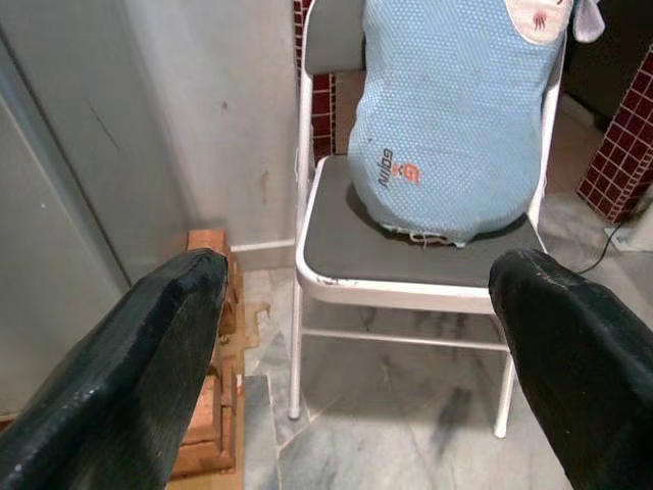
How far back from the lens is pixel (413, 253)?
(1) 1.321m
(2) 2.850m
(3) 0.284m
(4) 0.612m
4
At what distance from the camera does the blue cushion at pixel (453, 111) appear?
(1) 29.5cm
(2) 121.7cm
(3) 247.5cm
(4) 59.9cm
4
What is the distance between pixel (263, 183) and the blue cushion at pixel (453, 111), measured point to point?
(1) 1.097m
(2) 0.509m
2
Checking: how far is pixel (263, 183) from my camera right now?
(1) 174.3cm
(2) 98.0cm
2
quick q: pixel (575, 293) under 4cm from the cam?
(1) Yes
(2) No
2
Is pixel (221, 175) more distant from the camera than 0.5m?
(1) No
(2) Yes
2
